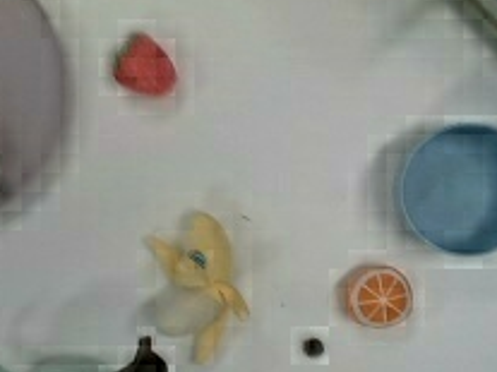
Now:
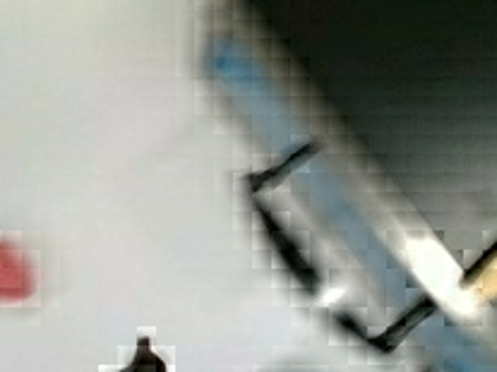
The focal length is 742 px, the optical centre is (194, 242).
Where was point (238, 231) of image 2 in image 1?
out of view
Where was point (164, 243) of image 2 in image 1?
out of view
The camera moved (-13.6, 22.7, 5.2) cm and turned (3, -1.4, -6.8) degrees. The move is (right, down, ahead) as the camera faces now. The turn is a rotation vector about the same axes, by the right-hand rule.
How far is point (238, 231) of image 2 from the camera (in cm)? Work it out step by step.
Match in image 1: out of view, so can't triangulate
Depth ~ 59.1 cm
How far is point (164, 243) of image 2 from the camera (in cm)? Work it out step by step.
Match in image 1: out of view, so can't triangulate
Depth ~ 58.8 cm
